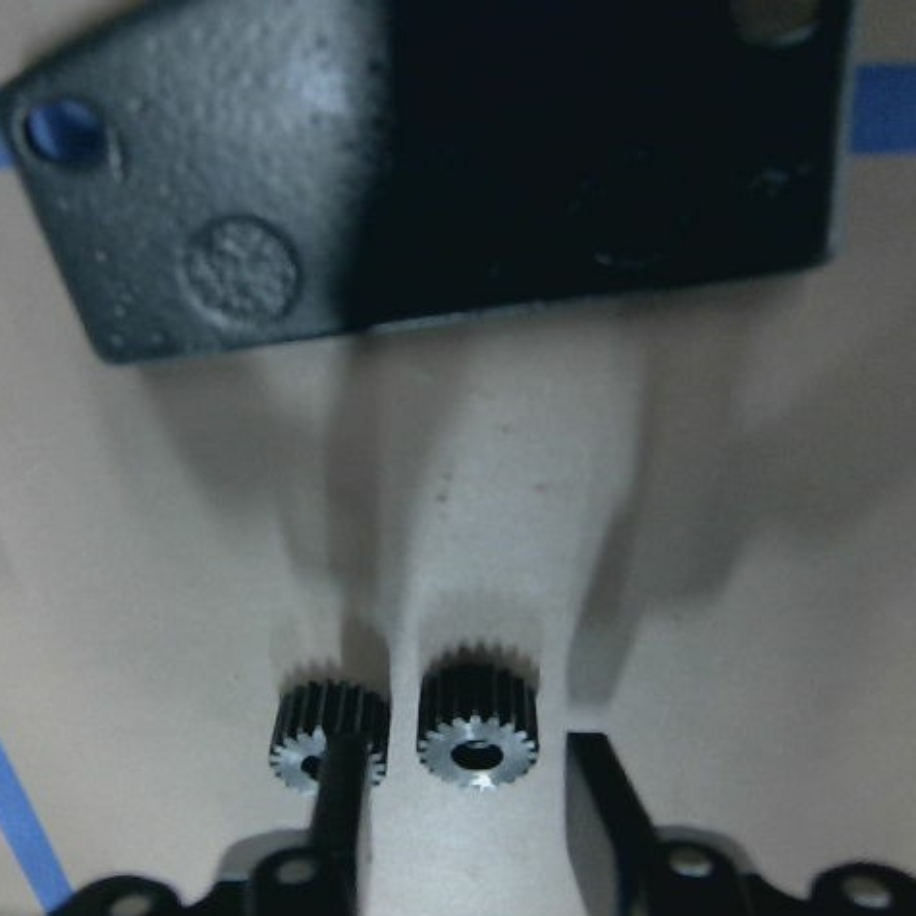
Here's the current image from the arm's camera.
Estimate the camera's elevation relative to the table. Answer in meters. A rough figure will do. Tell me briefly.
The camera is 0.11 meters above the table.
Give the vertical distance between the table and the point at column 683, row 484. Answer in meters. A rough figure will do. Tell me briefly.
The point at column 683, row 484 is 0.00 meters above the table.
